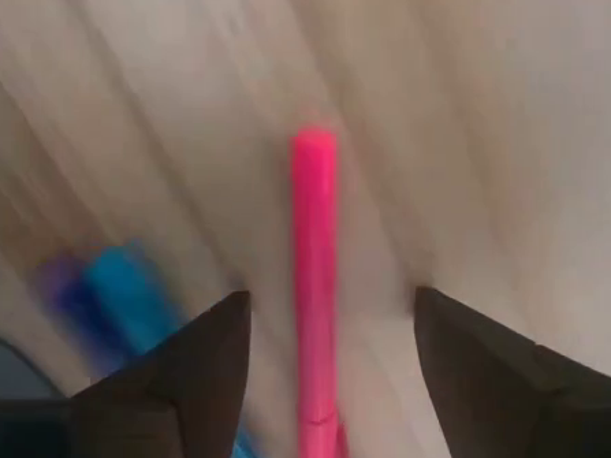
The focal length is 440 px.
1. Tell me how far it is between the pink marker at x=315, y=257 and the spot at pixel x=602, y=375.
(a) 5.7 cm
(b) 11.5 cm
(a)
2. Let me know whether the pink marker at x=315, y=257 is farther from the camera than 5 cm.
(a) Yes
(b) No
(a)
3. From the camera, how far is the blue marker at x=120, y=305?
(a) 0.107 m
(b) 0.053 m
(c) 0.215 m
(a)
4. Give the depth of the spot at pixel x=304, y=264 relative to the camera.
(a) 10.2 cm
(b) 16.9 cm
(a)
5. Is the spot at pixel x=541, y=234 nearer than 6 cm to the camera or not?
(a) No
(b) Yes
(a)
